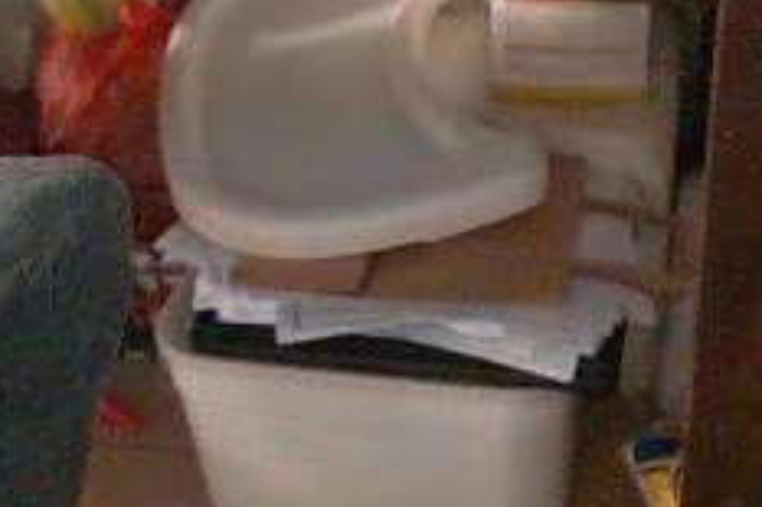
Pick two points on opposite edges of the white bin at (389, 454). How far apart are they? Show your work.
Real span ≈ 30.6 cm
Edge pixels: (181, 398), (563, 502)
Span in the image = sqrt((563 - 181)^2 + (502 - 398)^2) = 396 px
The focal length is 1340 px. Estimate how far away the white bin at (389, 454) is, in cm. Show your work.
Distance = focal length * real span / span in the image = 1340 * 30.6 / 396 = 103.5 cm
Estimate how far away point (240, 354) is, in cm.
97.7
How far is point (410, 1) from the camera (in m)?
1.240
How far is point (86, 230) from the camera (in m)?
0.092
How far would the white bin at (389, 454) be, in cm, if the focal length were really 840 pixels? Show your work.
Distance = focal length * real span / span in the image = 840 * 30.6 / 396 = 64.9 cm
